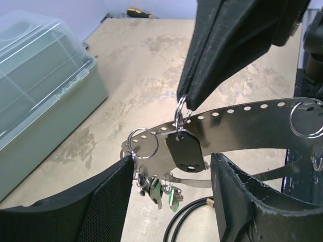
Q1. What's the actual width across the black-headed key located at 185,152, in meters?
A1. 0.022 meters.

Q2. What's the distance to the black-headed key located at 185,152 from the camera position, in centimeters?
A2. 15.4 centimeters.

